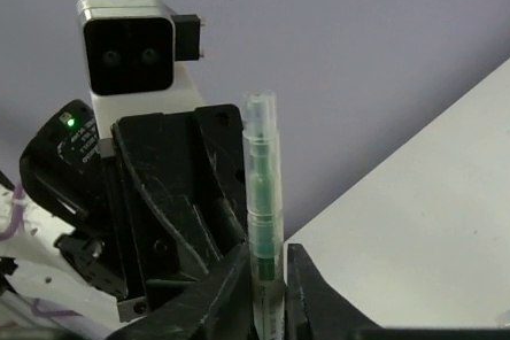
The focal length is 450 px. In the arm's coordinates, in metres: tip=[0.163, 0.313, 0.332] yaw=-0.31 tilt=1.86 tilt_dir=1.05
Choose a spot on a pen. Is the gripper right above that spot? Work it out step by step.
Pen: pixel (261, 153)
Spot straight below the gripper: below the image
Offset right in the image ≈ 0.025 m
Offset up in the image ≈ -0.015 m, after correcting for the viewing angle (in raw pixels, the point is above the landing spot)
Image right, in the arm's axes = (cos(yaw), sin(yaw)) = (cos(-0.31), sin(-0.31)) = (0.952, -0.305)
Image up, in the arm's axes = (-sin(yaw), cos(yaw)) = (0.305, 0.952)
Move = offset right × image right + offset up × image up = 0.025 × (0.952, -0.305) + (-0.015) × (0.305, 0.952) = (0.019, -0.022) m
Goal = tip + move = (0.163, 0.313) + (0.019, -0.022) = (0.182, 0.291) m
Length of the move = √(0.019² + (-0.022)²) = 0.029 m
Lined up (within 0.02 m)? 0.029 ≥ 0.02, so no
